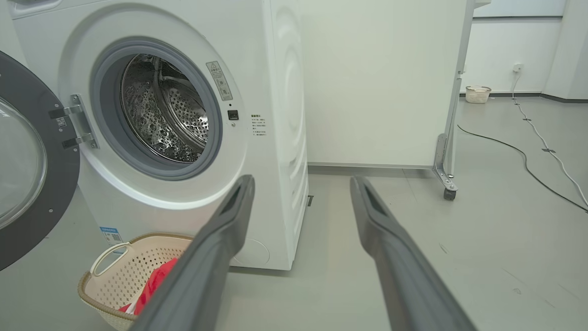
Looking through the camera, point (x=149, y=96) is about 726 mm away.
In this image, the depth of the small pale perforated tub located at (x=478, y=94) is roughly 2419 mm.
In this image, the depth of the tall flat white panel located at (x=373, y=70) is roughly 944 mm.
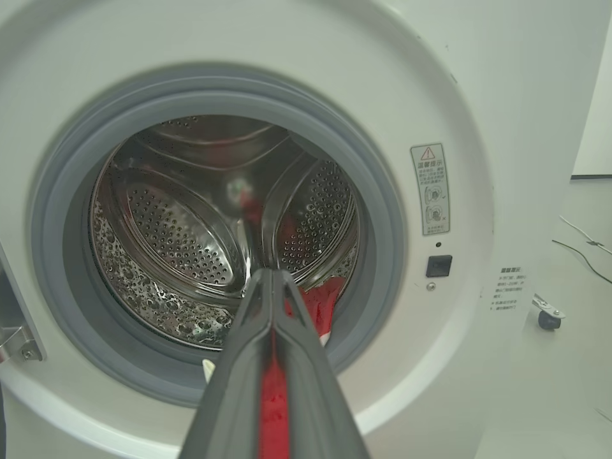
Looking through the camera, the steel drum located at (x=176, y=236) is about 558 mm away.
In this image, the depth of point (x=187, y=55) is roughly 191 mm.
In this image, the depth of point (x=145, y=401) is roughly 301 mm.
